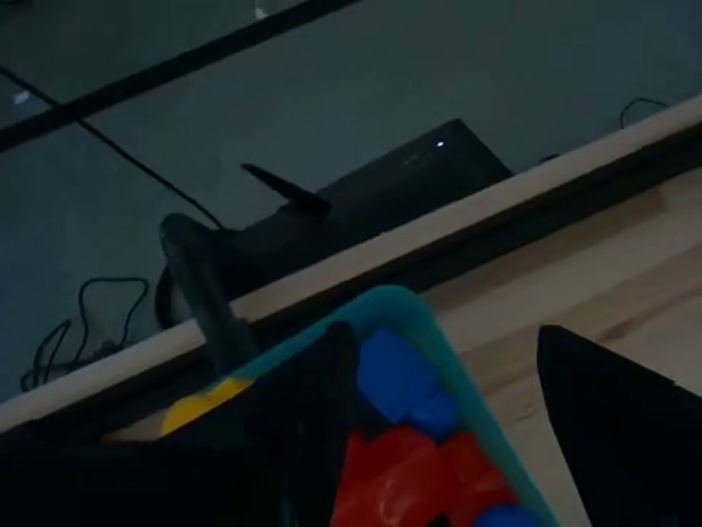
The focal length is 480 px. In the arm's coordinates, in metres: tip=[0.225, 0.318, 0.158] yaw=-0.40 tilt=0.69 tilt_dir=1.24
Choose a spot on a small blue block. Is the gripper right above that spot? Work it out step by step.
Small blue block: pixel (397, 378)
Where the gripper would land: (449, 393)
Offset right in the picture ≈ -0.026 m
Offset up in the picture ≈ 0.007 m
Picture right, in the arm's axes = (cos(yaw), sin(yaw)) = (cos(-0.40), sin(-0.40)) = (0.921, -0.389)
Picture up, in the arm's axes = (-sin(yaw), cos(yaw)) = (0.389, 0.921)
Move = offset right × picture right + offset up × picture up = -0.026 × (0.921, -0.389) + 0.007 × (0.389, 0.921) = (-0.021, 0.017) m
Target = tip + move = (0.225, 0.318) + (-0.021, 0.017) = (0.204, 0.335) m
Length of the move = √((-0.021)² + 0.017²) = 0.027 m
Lined up (within 0.02 m)? 0.027 ≥ 0.02, so no
